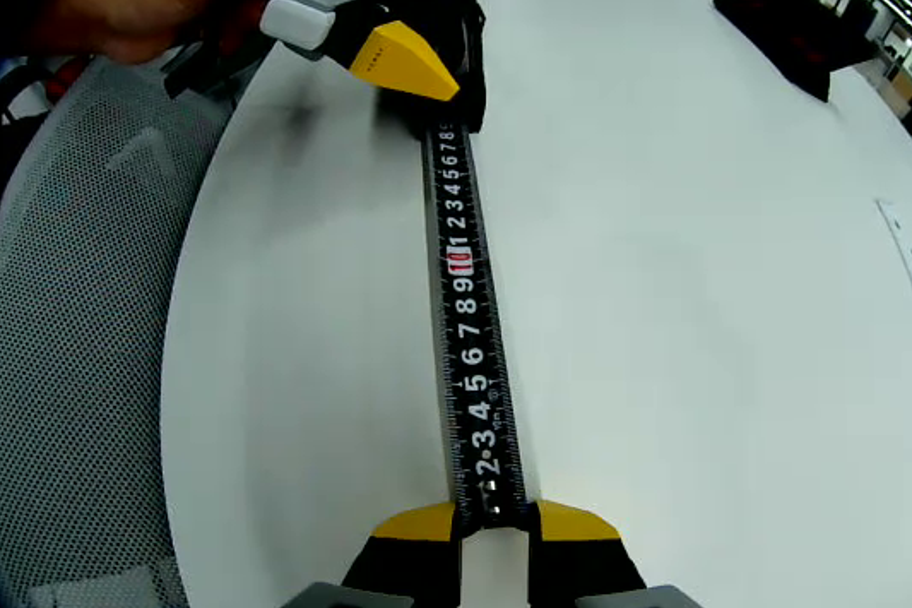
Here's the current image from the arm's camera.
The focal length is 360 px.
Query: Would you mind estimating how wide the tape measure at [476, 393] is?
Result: 2.3 cm.
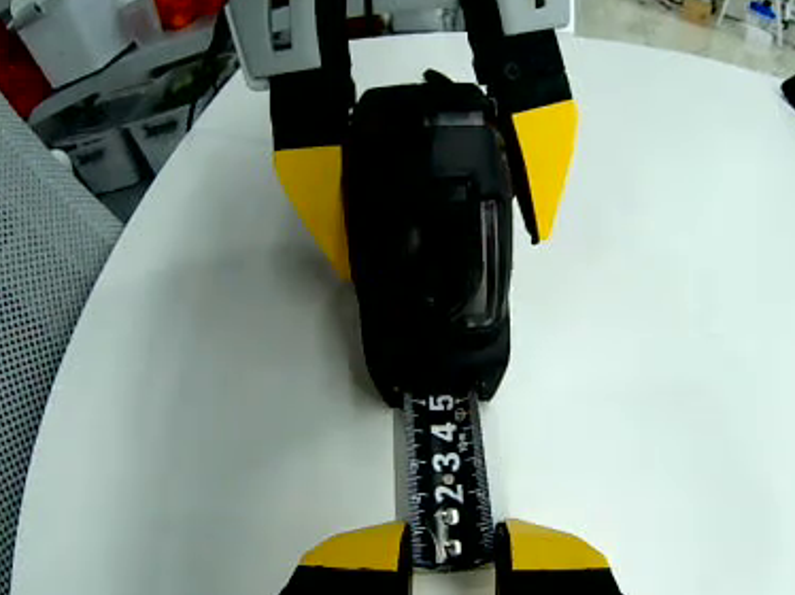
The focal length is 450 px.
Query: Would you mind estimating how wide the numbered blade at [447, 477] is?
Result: 2.3 cm.
